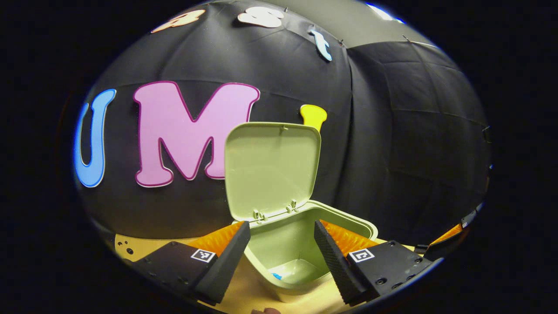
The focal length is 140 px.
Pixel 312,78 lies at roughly 48 cm from the camera.
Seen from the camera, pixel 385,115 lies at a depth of 58 cm.
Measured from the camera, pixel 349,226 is 22 cm away.
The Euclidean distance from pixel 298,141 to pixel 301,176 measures 8 cm.
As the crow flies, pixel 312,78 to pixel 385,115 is 47 cm.
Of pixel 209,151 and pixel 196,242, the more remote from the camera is pixel 209,151.
